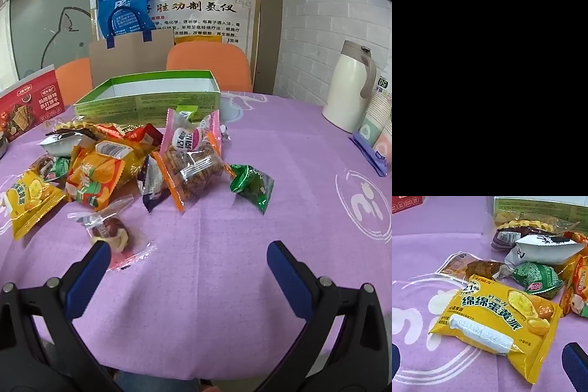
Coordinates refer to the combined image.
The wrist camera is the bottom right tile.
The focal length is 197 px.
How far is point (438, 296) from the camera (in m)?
0.232
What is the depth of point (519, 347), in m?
0.149
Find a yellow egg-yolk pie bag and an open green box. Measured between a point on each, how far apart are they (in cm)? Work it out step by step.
Yellow egg-yolk pie bag: pixel (496, 319), depth ≈ 16.9 cm
Open green box: pixel (560, 207), depth ≈ 29.1 cm
Difference across the image ≈ 20.0 cm
Depth difference = 29.1 - 16.9 = 12.2 cm
Total distance = √(difference across the image² + depth difference²) = √(20.0² + 12.2²) = 23.4 cm
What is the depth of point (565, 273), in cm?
21.4
